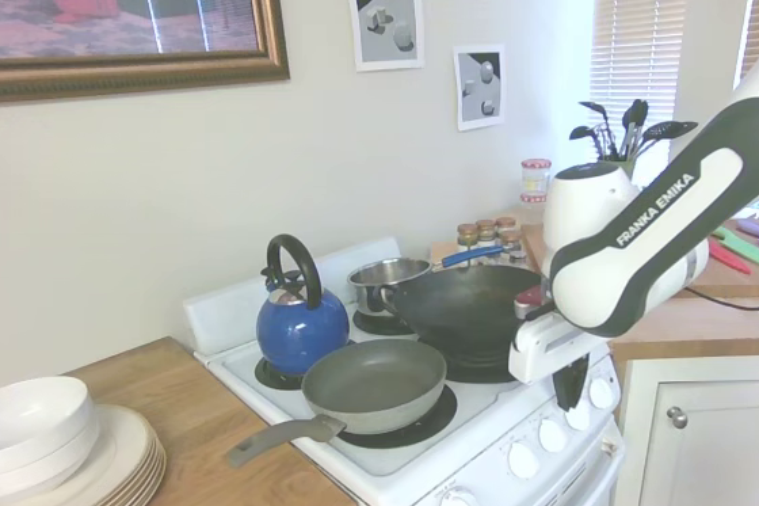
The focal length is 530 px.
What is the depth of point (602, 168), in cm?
58.1
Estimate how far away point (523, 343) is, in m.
0.65
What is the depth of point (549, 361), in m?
0.67
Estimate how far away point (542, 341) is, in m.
0.64
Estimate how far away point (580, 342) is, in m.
0.69
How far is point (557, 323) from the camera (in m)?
0.65
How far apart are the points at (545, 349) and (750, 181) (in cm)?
32.2
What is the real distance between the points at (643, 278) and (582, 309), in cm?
6.5
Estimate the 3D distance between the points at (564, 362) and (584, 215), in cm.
20.6
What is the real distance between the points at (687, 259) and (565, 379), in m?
0.25
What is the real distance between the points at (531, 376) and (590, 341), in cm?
10.4
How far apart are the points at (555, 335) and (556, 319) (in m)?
0.02
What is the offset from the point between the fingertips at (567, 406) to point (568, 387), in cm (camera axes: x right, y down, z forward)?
-1.0, -3.5, -3.8
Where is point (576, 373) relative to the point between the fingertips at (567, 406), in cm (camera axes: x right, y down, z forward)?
0.1, -5.3, -3.8
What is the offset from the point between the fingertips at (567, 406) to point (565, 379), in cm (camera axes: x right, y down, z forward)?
-1.7, -4.7, -4.7
